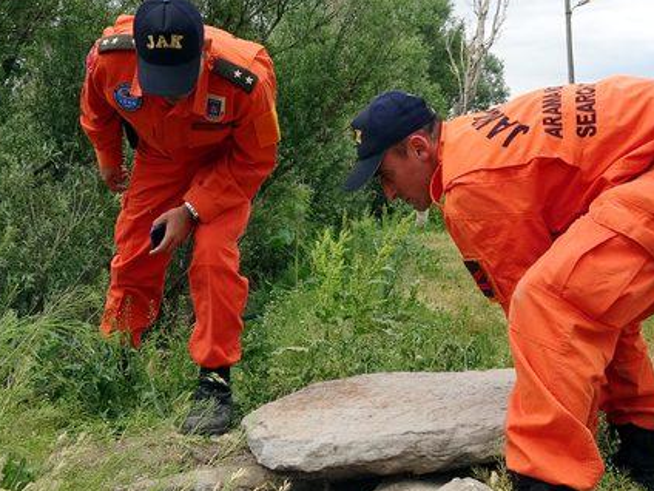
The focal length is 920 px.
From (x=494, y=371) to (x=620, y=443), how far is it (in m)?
0.72

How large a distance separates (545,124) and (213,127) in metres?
1.40

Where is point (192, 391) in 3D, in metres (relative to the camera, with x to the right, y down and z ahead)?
(-0.58, 0.62, 3.92)

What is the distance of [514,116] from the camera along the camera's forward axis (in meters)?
2.99

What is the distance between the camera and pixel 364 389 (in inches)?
151

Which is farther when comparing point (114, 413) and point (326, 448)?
point (114, 413)

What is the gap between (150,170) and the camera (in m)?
4.00

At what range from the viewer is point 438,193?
9.83 feet

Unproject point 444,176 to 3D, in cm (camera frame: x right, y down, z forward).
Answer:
(36, -21, 286)

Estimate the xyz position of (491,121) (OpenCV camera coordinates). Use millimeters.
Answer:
(527, -400, 2998)

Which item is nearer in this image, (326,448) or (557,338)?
(557,338)

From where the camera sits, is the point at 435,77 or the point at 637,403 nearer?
the point at 637,403

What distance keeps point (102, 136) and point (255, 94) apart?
88cm

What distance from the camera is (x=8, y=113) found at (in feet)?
15.5

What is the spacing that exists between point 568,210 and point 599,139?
0.24m

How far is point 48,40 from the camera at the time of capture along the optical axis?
17.2ft

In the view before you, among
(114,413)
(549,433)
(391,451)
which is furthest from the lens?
(114,413)

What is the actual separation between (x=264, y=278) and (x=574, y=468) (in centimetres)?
523

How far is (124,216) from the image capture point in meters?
4.04

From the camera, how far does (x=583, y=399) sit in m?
2.61

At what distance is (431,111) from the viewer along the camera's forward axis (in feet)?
10.0

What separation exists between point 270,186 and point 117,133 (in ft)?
9.44

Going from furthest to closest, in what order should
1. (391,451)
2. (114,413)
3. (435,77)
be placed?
(435,77)
(114,413)
(391,451)
